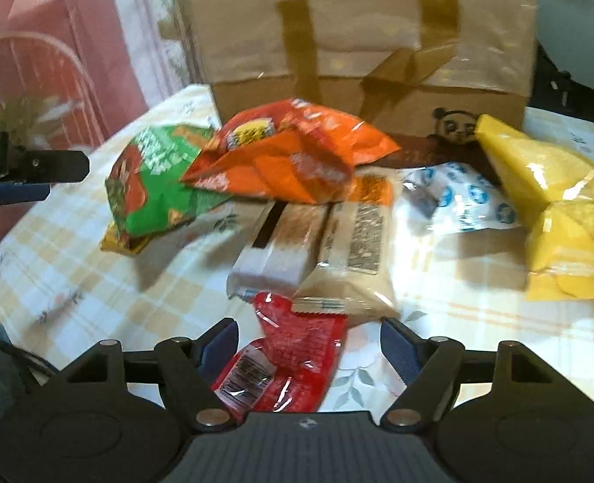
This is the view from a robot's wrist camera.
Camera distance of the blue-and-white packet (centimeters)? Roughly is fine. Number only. 19
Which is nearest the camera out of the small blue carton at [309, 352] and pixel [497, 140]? not in view
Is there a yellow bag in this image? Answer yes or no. yes
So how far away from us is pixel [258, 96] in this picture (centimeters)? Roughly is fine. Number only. 28
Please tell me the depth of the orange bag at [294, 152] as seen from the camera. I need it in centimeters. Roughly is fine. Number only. 18
